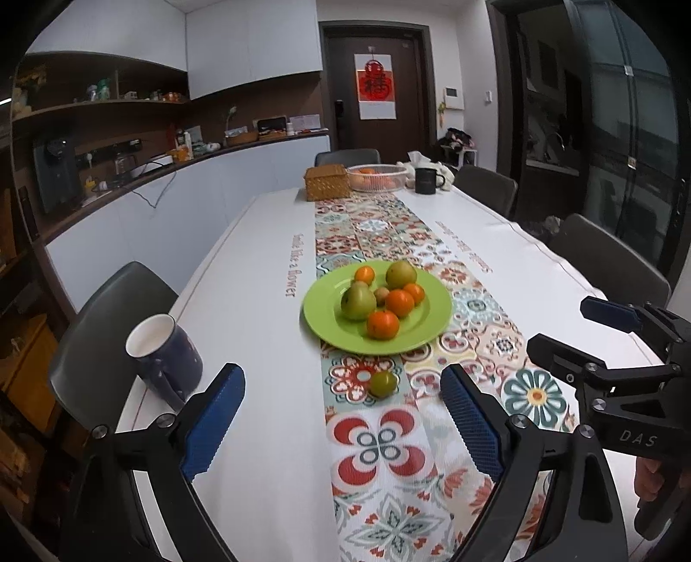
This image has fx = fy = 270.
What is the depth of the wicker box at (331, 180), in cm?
94.8
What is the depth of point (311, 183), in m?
0.875
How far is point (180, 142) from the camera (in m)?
1.297
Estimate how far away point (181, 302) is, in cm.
45.9
